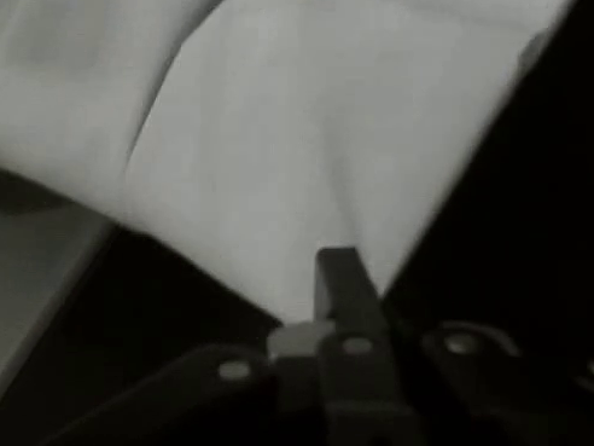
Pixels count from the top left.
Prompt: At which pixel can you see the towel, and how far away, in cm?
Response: 202,24, 23 cm

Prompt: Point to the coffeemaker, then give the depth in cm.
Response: I can't find the coffeemaker in this picture.

